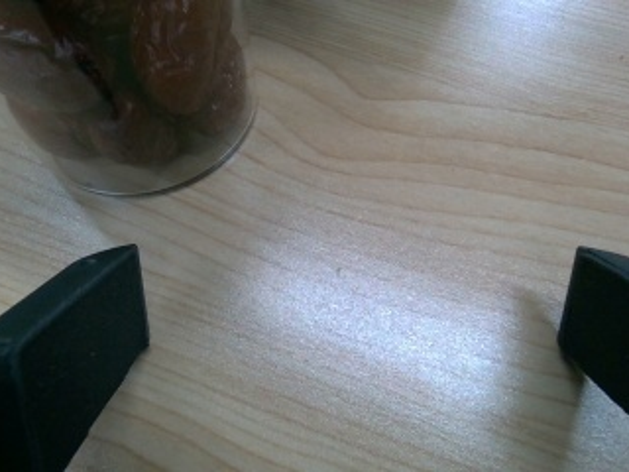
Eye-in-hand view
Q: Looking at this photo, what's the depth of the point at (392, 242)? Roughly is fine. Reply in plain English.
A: About 0.12 m.
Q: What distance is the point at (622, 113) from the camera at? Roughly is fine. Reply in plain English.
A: 0.14 m from the camera.
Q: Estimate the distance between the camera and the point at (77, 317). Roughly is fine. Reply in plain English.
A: Estimated at 0.06 m.
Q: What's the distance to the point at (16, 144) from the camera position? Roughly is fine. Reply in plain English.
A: Depth: 0.14 m.
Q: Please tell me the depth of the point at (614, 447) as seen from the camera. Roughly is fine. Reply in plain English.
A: Roughly 0.09 m.
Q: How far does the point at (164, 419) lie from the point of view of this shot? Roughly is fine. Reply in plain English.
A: Roughly 0.10 m from the viewpoint.
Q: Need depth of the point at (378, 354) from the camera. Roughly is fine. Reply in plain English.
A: 0.11 m, roughly.
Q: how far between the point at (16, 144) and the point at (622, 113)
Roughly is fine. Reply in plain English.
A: About 0.20 m, straight-line.
